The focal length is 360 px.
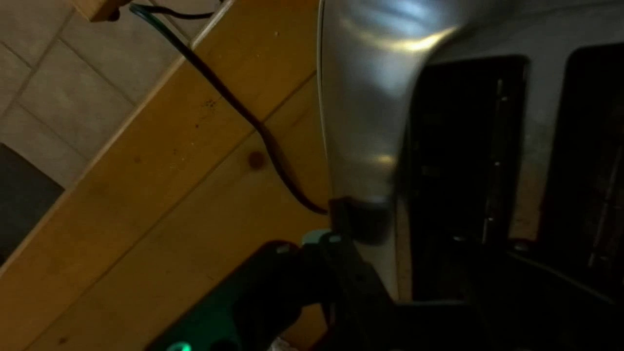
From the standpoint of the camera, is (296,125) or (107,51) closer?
(296,125)

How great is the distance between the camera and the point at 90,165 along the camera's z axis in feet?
1.091

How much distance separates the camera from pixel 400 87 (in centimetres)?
13.7

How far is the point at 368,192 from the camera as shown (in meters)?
0.158

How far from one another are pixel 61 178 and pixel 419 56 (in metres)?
1.508

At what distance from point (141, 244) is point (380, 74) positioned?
12.90 inches

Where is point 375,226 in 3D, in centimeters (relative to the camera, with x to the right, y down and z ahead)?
(2.7, 2.2, 16.1)

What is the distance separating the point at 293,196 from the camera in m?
0.334

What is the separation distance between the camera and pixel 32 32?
1.058 metres

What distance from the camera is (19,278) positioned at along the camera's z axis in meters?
0.402

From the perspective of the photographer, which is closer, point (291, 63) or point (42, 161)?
point (291, 63)

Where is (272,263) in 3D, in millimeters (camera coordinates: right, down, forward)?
(-13, 27, 111)

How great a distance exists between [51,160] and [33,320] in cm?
104.9

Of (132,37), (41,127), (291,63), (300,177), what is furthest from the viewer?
(41,127)

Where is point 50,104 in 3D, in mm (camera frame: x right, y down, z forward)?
(-859, -238, 1166)

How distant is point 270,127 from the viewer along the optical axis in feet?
0.996

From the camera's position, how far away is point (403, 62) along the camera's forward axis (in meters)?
0.134

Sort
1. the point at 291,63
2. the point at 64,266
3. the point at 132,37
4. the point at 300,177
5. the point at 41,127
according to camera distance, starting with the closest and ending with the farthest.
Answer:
the point at 291,63, the point at 300,177, the point at 64,266, the point at 132,37, the point at 41,127

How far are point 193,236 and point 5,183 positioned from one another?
140.5 cm

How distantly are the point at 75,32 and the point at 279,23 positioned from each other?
1.084m

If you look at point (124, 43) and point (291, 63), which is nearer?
point (291, 63)

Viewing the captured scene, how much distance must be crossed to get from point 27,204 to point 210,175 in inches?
56.68

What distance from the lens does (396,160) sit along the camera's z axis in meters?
0.149
